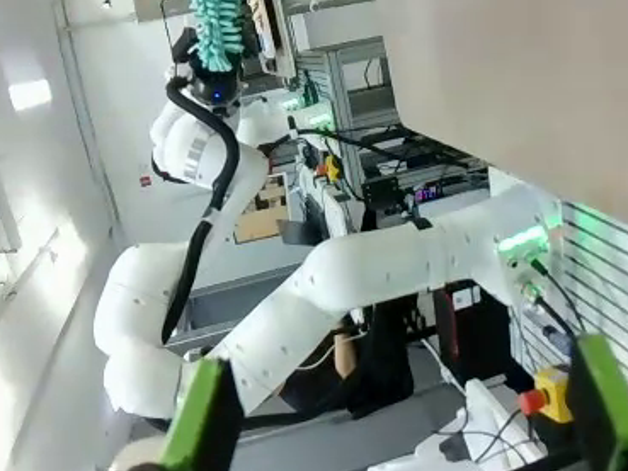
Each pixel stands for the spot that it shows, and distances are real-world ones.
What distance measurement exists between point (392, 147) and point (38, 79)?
3.63 m

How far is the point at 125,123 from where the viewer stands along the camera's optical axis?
6568mm

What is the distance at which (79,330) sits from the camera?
457.9 cm

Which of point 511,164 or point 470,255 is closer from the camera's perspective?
point 511,164

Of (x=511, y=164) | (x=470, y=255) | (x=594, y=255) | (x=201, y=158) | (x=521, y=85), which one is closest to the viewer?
(x=521, y=85)

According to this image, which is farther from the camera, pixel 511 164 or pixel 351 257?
pixel 351 257

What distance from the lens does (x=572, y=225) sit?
0.84 meters

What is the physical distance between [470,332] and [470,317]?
57 millimetres

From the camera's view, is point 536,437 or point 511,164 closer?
point 511,164

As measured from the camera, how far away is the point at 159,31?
21.069 feet

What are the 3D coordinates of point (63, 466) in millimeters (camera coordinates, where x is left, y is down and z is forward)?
(1539, 1454, 3461)

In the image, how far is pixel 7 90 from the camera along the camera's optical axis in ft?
13.07

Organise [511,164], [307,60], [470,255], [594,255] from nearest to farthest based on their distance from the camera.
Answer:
[511,164]
[594,255]
[470,255]
[307,60]

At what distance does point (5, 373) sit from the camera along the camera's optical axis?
10.026 feet

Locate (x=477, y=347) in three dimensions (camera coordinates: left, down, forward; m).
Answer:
(-0.602, 0.422, 2.223)

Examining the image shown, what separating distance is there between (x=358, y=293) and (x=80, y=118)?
598.6cm

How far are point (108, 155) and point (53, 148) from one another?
1.67 metres

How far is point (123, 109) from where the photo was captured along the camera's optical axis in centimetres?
651.8

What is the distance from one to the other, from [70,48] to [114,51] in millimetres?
495

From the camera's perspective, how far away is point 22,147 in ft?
13.50

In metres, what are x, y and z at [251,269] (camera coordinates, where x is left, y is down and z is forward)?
(0.565, 0.309, 5.539)

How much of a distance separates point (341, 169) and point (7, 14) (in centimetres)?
336.1

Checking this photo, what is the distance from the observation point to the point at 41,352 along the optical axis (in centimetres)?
368.2
